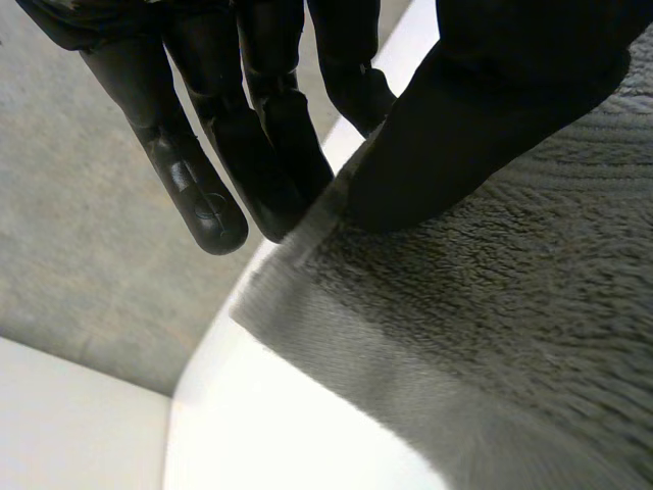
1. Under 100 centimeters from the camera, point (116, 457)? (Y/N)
Y
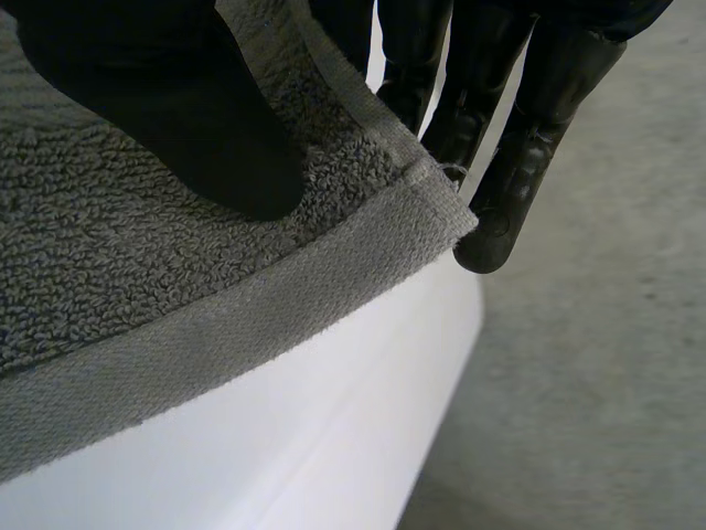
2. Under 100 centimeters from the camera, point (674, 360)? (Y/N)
Y
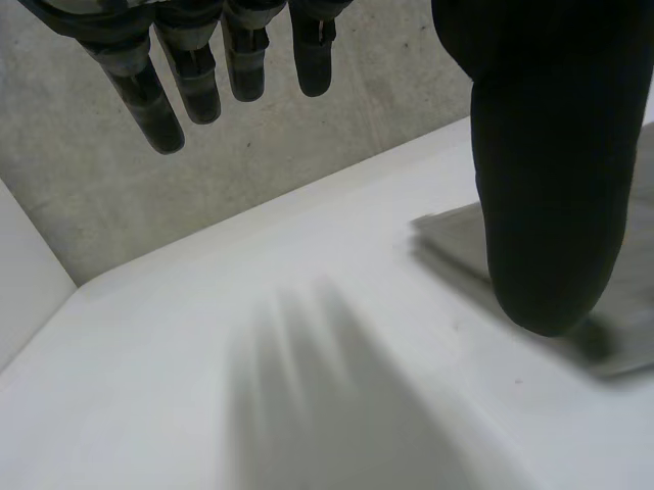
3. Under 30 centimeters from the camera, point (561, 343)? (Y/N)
Y
